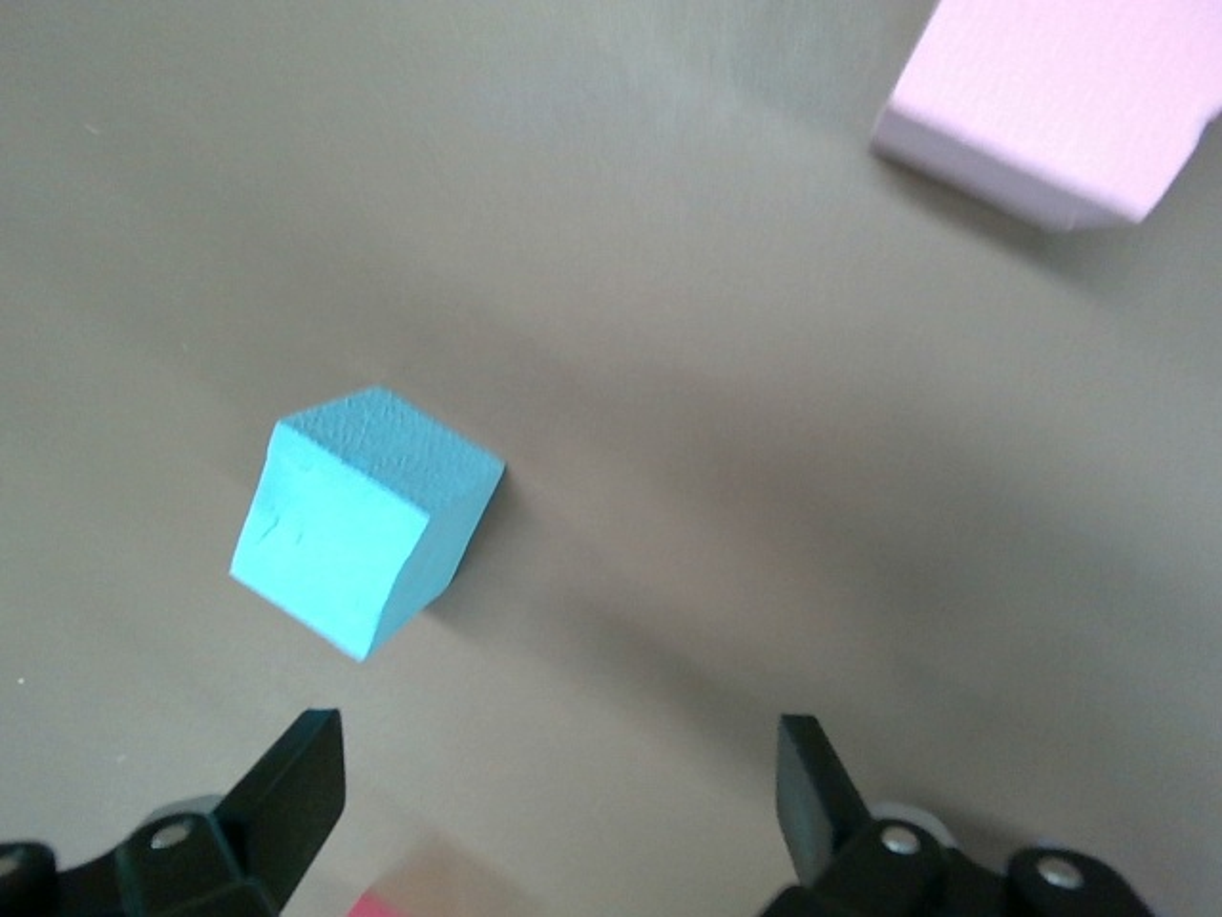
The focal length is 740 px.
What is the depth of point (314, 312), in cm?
28.6
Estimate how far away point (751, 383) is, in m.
0.250
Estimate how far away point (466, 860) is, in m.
0.345
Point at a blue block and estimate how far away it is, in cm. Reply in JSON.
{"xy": [371, 497], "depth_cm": 23.3}
